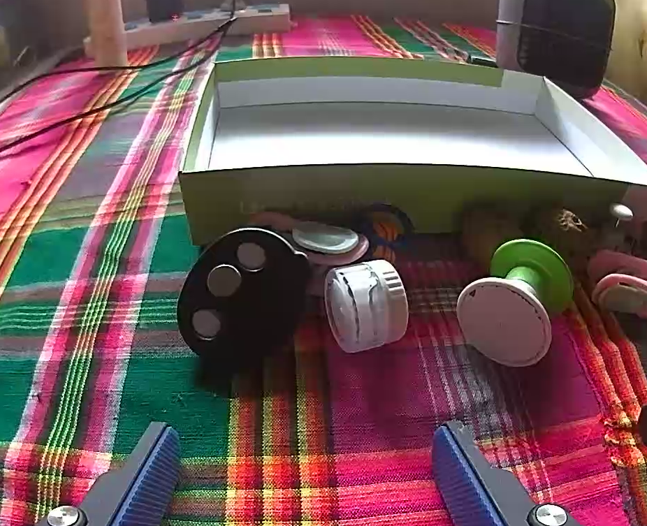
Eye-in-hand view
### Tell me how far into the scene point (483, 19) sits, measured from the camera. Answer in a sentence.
From the viewpoint of this photo, point (483, 19) is 24.0 inches away.

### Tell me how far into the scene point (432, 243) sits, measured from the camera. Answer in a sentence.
From the viewpoint of this photo, point (432, 243) is 7.1 inches away.

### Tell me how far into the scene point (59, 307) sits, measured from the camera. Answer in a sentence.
From the viewpoint of this photo, point (59, 307) is 5.9 inches away.

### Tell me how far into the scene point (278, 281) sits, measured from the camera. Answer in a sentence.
From the viewpoint of this photo, point (278, 281) is 5.3 inches away.

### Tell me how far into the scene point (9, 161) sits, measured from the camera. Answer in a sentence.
From the viewpoint of this photo, point (9, 161) is 9.6 inches away.

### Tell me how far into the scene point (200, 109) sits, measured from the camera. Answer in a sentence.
From the viewpoint of this photo, point (200, 109) is 7.7 inches away.

